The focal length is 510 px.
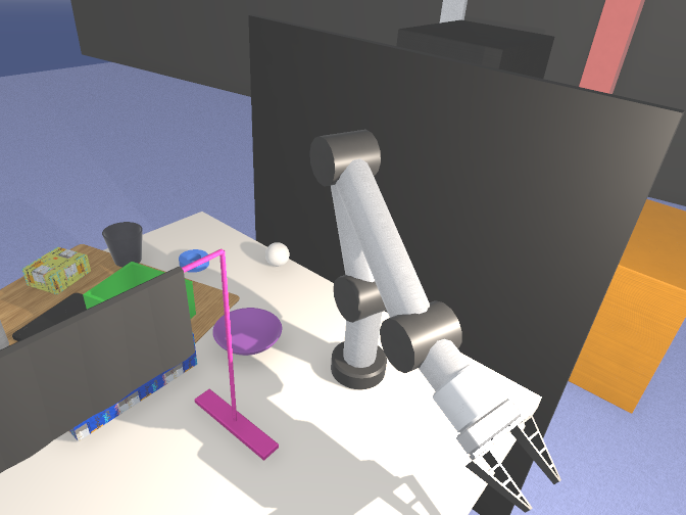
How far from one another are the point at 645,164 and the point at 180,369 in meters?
0.83

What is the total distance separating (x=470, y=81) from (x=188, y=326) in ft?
2.22

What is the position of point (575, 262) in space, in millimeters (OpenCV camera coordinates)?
(435, 9, 951)

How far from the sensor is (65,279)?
3.400 ft

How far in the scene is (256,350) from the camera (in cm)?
88.9

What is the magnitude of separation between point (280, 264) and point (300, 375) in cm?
32.4

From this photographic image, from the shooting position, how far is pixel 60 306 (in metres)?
0.99

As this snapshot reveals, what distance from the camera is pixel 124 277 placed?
0.98 m

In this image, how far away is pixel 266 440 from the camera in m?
0.76

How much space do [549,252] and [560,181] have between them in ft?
0.47

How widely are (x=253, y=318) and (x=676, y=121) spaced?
0.78 meters

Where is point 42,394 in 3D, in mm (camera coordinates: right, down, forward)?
(-289, 132, 493)

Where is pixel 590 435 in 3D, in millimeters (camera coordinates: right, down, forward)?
(810, 583, 1659)

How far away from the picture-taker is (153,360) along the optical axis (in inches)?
23.22

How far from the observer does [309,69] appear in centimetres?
118.3

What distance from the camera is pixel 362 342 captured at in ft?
2.73

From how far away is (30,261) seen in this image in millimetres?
2270

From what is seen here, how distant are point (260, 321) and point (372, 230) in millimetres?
380
